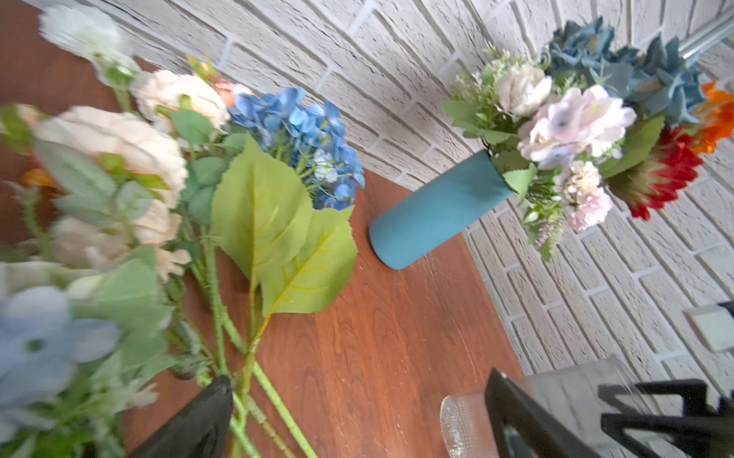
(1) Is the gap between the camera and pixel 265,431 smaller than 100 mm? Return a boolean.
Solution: False
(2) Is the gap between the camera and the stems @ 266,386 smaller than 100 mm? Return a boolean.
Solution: False
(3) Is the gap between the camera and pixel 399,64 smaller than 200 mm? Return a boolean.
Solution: False
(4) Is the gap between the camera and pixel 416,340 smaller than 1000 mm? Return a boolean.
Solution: True
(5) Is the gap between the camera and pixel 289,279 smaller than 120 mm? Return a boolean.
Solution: False
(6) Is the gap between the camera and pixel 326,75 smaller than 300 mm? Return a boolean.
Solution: False
